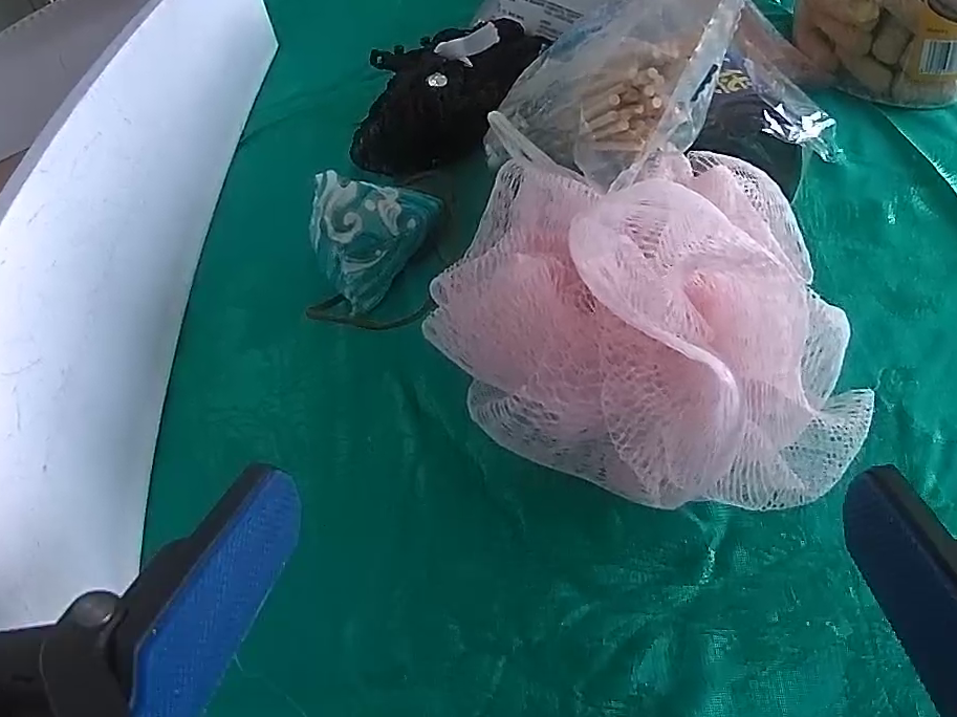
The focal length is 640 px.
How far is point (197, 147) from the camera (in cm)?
30.4
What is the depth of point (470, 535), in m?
0.188
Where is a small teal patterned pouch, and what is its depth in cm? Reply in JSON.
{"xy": [361, 241], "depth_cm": 24.1}
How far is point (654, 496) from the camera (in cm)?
16.1
